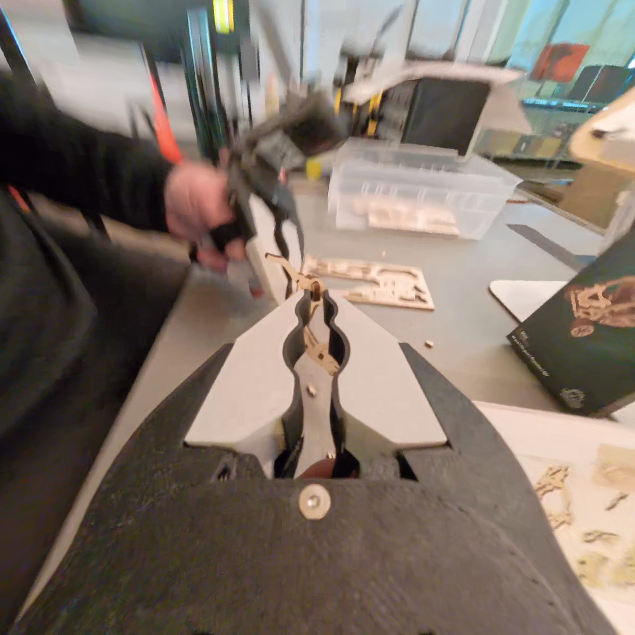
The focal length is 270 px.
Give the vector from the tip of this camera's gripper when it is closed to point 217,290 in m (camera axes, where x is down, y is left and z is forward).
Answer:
(-0.017, 0.121, 0.168)

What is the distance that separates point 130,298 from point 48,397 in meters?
0.129

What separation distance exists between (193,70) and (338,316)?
218.5 centimetres

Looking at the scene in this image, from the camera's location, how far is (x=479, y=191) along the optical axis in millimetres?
424

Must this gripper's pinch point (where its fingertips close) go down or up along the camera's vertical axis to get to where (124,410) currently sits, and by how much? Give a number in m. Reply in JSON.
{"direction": "down", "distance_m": 0.085}

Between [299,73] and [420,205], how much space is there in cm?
481.3

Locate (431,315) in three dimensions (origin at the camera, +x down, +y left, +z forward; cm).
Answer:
(-0.2, -13.3, 31.2)

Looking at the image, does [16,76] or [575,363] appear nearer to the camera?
[575,363]

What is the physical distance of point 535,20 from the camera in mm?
3644

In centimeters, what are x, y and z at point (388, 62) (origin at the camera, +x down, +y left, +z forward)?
(-370.5, -103.6, 387.3)

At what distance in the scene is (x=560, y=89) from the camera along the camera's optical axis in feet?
12.689

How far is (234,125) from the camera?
2.356 meters

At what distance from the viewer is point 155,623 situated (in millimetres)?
37

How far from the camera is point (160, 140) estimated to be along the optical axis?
2.858 meters

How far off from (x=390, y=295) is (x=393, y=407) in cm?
27.3

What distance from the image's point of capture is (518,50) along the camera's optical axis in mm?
3817

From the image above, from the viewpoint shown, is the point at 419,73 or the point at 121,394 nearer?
the point at 121,394

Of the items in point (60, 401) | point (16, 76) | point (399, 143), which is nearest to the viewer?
point (60, 401)

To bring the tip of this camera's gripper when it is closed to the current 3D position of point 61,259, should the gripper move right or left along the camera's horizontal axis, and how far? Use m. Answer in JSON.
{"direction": "left", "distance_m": 0.227}

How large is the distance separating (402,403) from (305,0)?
543.0 cm

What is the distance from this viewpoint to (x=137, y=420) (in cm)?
19.6

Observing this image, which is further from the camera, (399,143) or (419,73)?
(399,143)

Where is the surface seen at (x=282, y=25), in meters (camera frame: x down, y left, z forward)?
(-3.918, 0.473, 3.580)

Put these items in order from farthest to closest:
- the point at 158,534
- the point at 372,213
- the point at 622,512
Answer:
the point at 372,213 → the point at 622,512 → the point at 158,534

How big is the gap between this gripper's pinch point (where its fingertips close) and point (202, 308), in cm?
19.1

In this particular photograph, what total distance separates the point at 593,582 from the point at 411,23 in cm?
562.4

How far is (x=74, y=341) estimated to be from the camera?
0.707 ft
